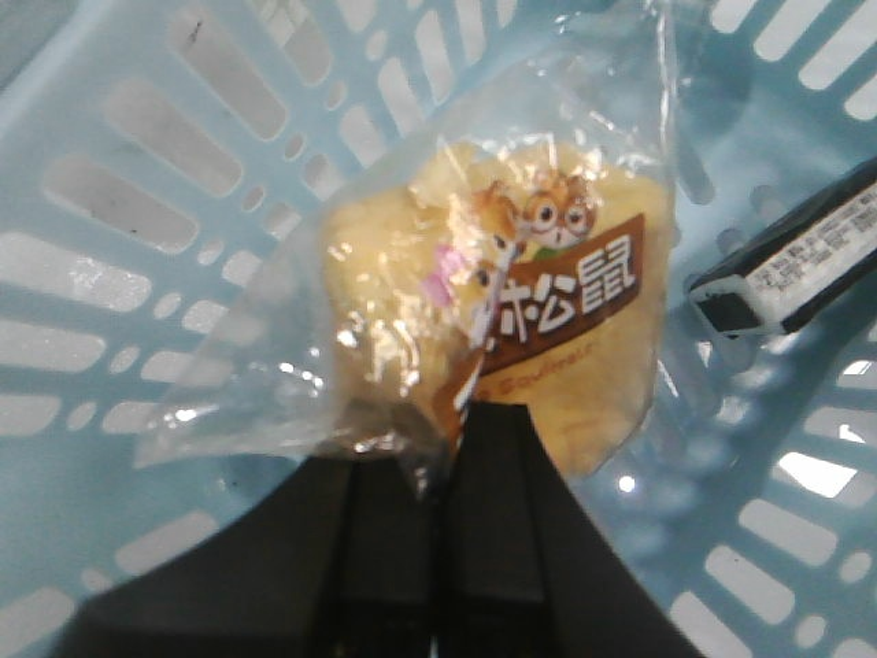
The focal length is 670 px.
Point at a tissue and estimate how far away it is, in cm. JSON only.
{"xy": [795, 259], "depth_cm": 20.7}
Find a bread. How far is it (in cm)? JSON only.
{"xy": [557, 309], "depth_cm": 13.0}
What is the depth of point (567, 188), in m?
0.131
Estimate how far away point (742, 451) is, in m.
0.243
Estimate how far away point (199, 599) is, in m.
0.065
